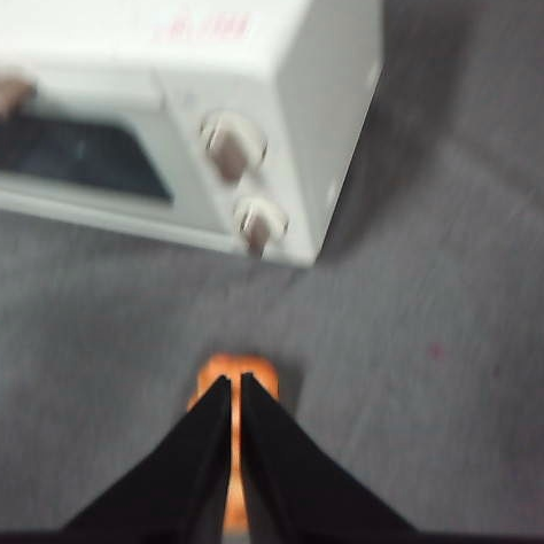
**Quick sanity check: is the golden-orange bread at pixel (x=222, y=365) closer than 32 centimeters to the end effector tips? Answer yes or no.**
Yes.

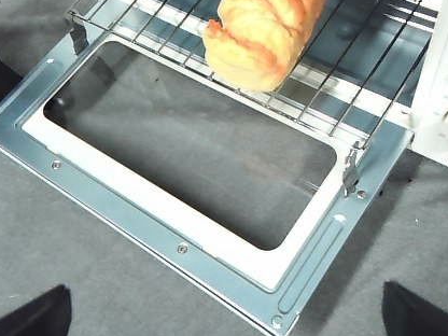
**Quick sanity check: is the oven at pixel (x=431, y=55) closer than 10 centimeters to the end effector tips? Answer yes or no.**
No.

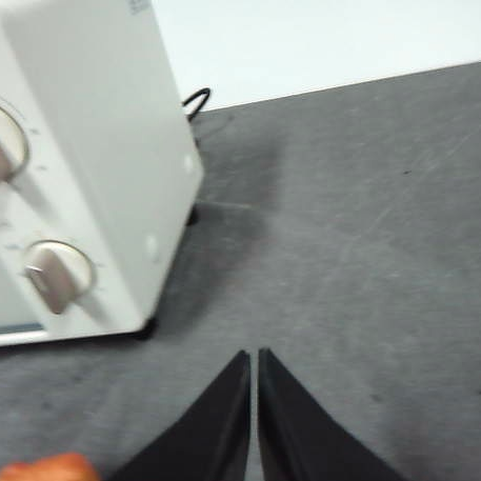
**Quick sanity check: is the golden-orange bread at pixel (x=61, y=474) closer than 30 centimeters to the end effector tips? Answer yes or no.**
Yes.

